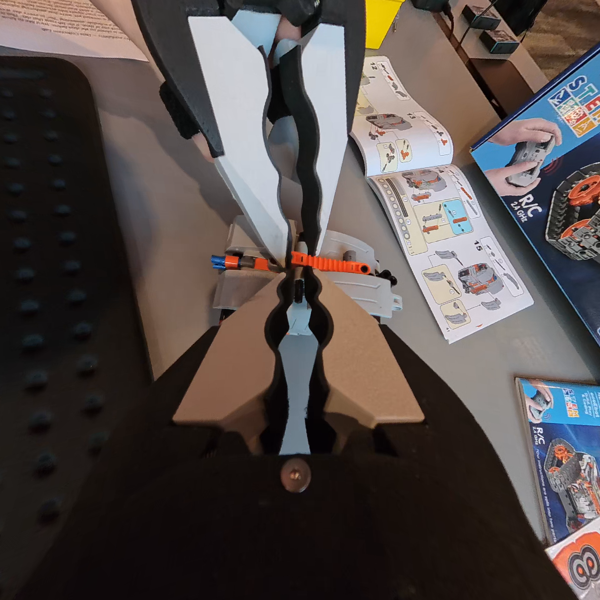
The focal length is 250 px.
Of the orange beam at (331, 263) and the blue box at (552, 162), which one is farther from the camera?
the blue box
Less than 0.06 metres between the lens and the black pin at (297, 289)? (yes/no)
no
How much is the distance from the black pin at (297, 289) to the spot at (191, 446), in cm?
9.9 centimetres
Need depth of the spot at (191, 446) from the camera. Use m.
0.059 metres
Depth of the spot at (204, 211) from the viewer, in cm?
21.6 centimetres
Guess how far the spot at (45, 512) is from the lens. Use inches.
4.9 inches
